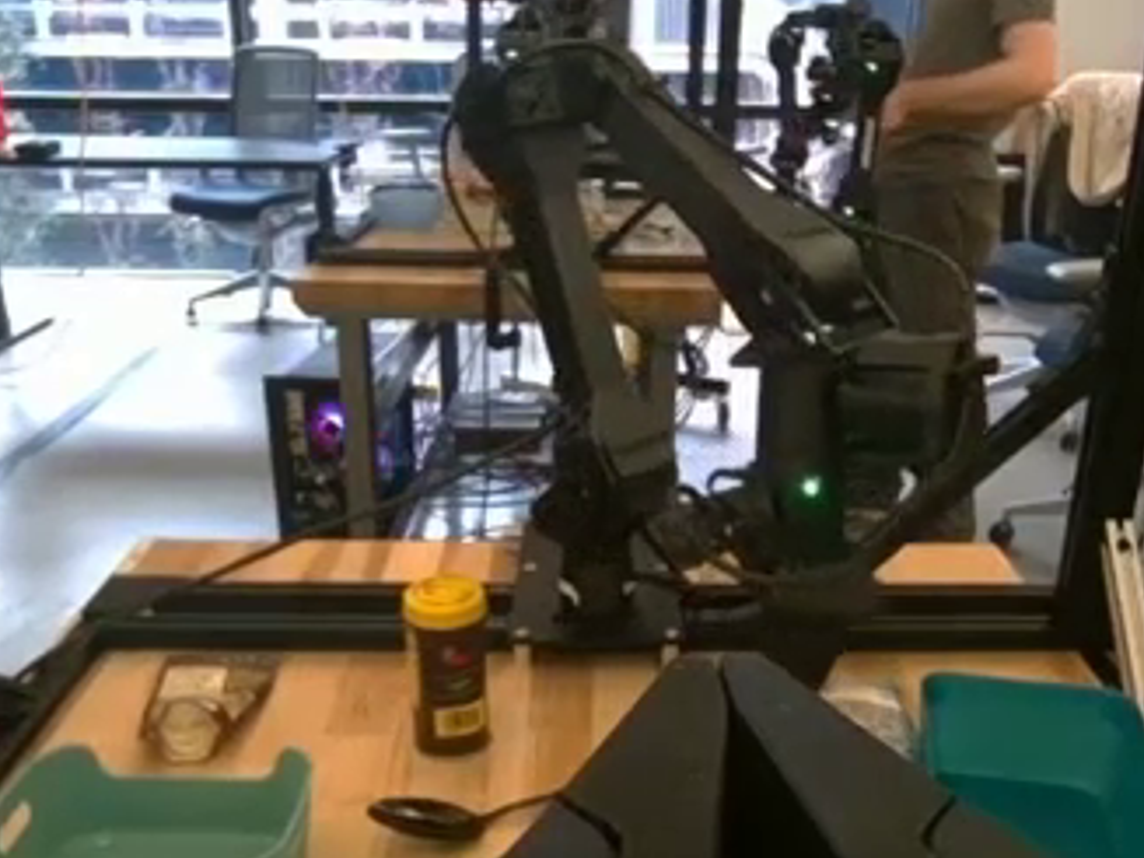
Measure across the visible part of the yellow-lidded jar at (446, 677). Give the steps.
Real size: about 11.4 cm
Endpoints: (446, 576), (446, 754)
Size in pixels = 754 - 576 = 178 px
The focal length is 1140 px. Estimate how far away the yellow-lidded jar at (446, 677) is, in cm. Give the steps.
Distance = focal length * real size / size in pixels = 1140 * 11.4 / 178 = 73.0 cm
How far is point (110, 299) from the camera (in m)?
4.655
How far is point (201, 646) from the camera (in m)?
0.829
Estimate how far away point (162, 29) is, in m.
4.118
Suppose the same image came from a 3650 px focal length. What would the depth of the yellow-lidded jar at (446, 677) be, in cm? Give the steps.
Distance = focal length * real size / size in pixels = 3650 * 11.4 / 178 = 233.8 cm
